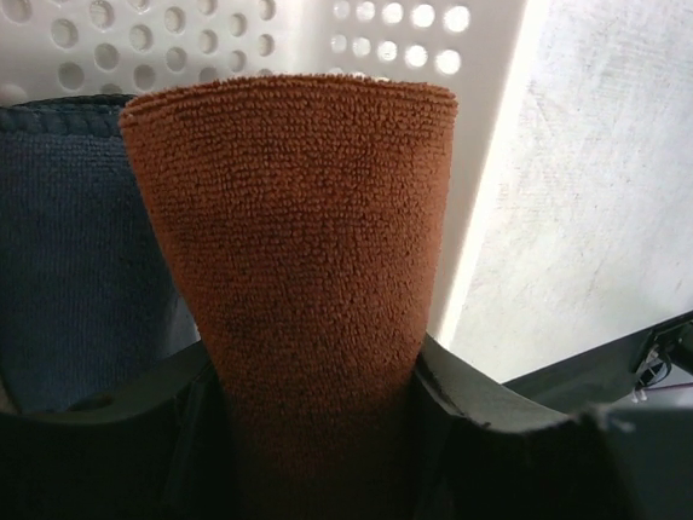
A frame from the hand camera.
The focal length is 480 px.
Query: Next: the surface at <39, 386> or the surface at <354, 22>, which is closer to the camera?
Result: The surface at <39, 386>
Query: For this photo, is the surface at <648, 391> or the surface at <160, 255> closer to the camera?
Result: The surface at <160, 255>
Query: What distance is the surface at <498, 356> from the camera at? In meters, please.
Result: 0.405 m
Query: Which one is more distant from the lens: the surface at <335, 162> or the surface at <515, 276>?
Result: The surface at <515, 276>
